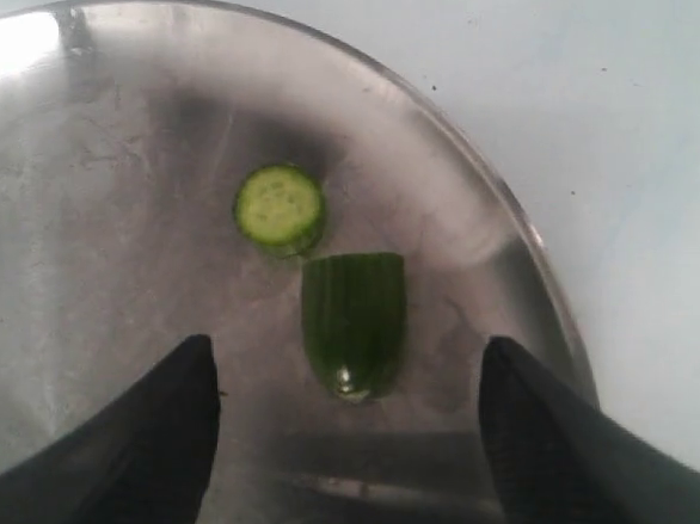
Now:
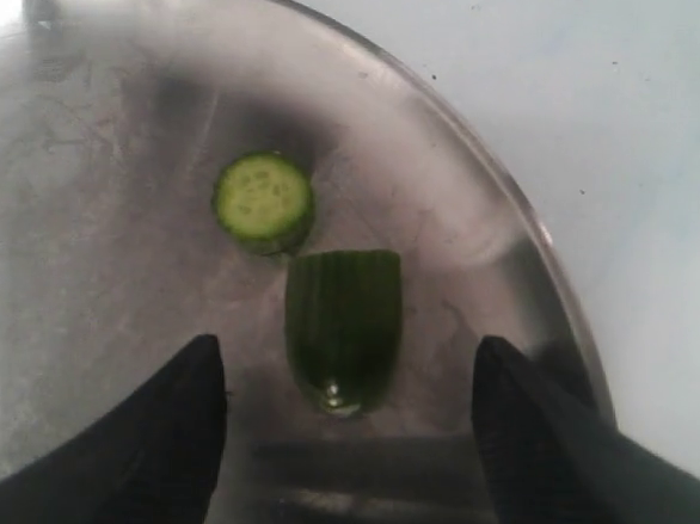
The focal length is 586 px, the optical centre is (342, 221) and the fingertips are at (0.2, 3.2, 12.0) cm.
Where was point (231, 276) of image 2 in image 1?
[252, 278]
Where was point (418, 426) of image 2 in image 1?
[423, 409]
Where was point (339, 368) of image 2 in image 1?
[350, 359]
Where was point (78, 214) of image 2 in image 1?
[114, 224]
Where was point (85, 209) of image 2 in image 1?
[120, 219]
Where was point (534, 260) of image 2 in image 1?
[525, 259]
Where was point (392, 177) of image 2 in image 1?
[396, 184]
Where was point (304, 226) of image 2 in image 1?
[316, 231]
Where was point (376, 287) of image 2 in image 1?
[382, 285]
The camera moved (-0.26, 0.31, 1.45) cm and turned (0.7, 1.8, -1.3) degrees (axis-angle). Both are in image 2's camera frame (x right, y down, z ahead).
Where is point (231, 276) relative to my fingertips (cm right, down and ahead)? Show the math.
In image 1: (252, 278)
Lens distortion: small
Corrected for the turn = (252, 278) rotated by (-0.7, -1.8, 1.3) degrees = (232, 283)
Shift in y = 283 − 276 = 7 px, too small to triangulate
Estimated depth ≈ 14.0 cm
Right of the camera = (x − centre x) × depth / focal length = (231 − 342) × 14.0 / 586 = -2.7 cm
Down from the camera = (y − centre y) × depth / focal length = (276 − 221) × 14.0 / 586 = 1.3 cm
From the fingertips = (right, down, depth) − fingertips = (-2.7, 1.3, 14.0) − (0.2, 3.2, 12.0) = (-2.9, -1.9, 2.0) cm
Would the fingertips close on that exact spot? no
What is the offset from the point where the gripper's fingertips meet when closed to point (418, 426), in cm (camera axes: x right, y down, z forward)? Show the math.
In image 1: (423, 409)
Lens distortion: small
Corrected for the turn = (423, 409) rotated by (-0.7, -1.8, 1.3) degrees = (400, 418)
Shift in x = 400 − 418 = -18 px
Pixels from centre = 400 − 342 = 58 px
Depth = (focal length × move right − pixels from centre × move ahead) / shift = (586 × (-0.26) − 58 × 1.45) / (-18) = (-152.36 − 84.1) / (-18) = -236.46 / (-18) = 13.1 cm
Right of the camera = (x − centre x) × depth / focal length = (418 − 342) × 13.1 / 586 = 1.7 cm
Down from the camera = (y − centre y) × depth / focal length = (426 − 221) × 13.1 / 586 = 4.6 cm
From the fingertips = (right, down, depth) − fingertips = (1.7, 4.6, 13.1) − (0.2, 3.2, 12.0) = (1.5, 1.4, 1.1) cm
Would the fingertips close on that exact spot? maybe
